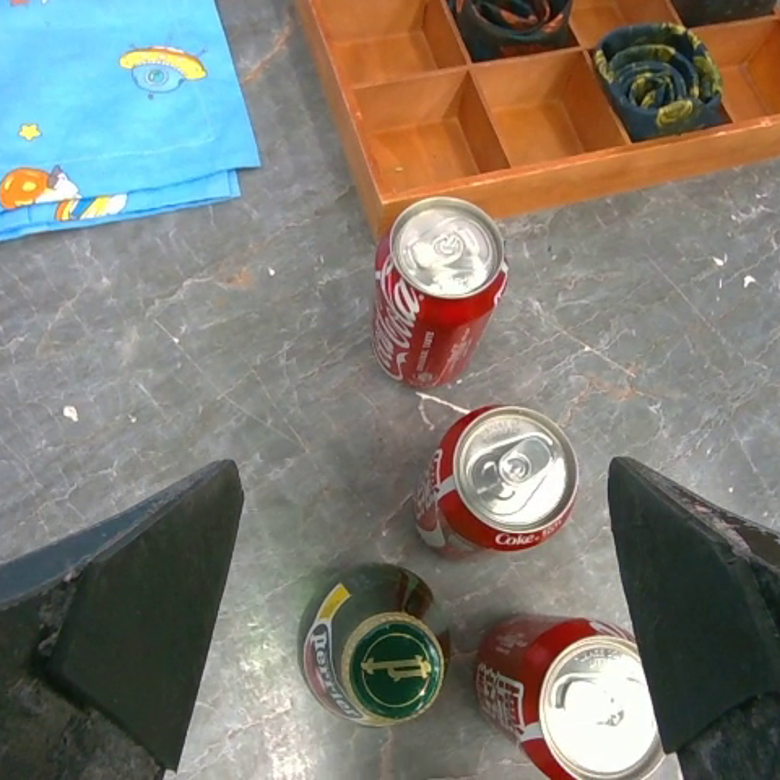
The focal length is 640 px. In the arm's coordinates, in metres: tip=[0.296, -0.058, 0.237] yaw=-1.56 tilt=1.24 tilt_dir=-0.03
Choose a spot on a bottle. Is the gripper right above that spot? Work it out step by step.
Bottle: at (376, 658)
Where the gripper would land: (381, 560)
Offset right in the picture ≈ -0.008 m
Offset up in the picture ≈ -0.042 m
Picture right, in the arm's axes = (cos(yaw), sin(yaw)) = (cos(-1.56), sin(-1.56)) = (0.011, -1.000)
Picture up, in the arm's axes = (-sin(yaw), cos(yaw)) = (1.000, 0.011)
Move = offset right × picture right + offset up × picture up = -0.008 × (0.011, -1.000) + (-0.042) × (1.000, 0.011) = (-0.042, 0.008) m
Goal = tip + move = (0.296, -0.058) + (-0.042, 0.008) = (0.254, -0.050) m
Distance to move = √((-0.042)² + 0.008²) = 0.043 m
Lined up (within 0.02 m)? 0.043 ≥ 0.02, so no
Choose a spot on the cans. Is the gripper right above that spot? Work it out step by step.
Cans: at (442, 293)
Where the gripper would land: (381, 560)
Offset right in the picture ≈ 0.021 m
Offset up in the picture ≈ 0.108 m
Picture right, in the arm's axes = (cos(yaw), sin(yaw)) = (cos(-1.56), sin(-1.56)) = (0.011, -1.000)
Picture up, in the arm's axes = (-sin(yaw), cos(yaw)) = (1.000, 0.011)
Move = offset right × picture right + offset up × picture up = 0.021 × (0.011, -1.000) + 0.108 × (1.000, 0.011) = (0.108, -0.020) m
Goal = tip + move = (0.296, -0.058) + (0.108, -0.020) = (0.404, -0.078) m
Distance to move = √(0.108² + (-0.020)²) = 0.110 m
Lined up (within 0.02 m)? 0.110 ≥ 0.02, so no
